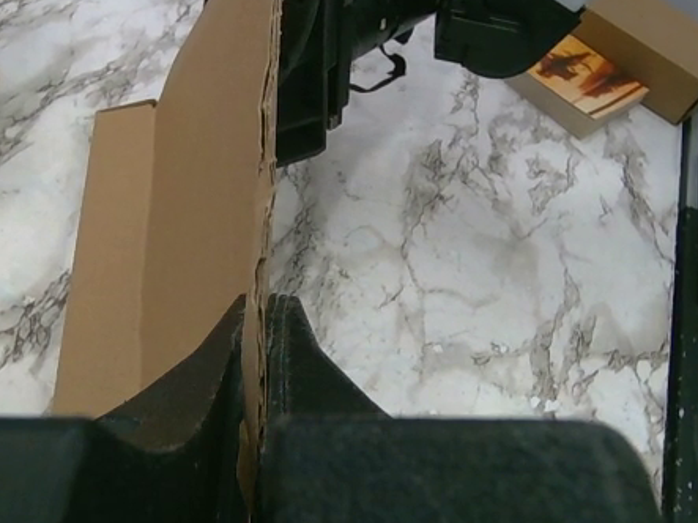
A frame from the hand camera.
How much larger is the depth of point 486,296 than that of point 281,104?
My estimate is 11.6 cm.

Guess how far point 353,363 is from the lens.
Somewhere near 38.9 cm.

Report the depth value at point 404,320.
About 41.5 cm from the camera.

